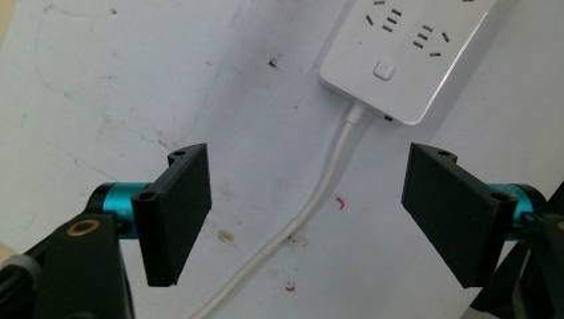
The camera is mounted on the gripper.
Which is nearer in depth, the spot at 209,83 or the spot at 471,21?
It's the spot at 471,21.

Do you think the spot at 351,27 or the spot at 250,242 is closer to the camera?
That would be the spot at 351,27.

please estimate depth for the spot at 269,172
That's 26.2 centimetres.

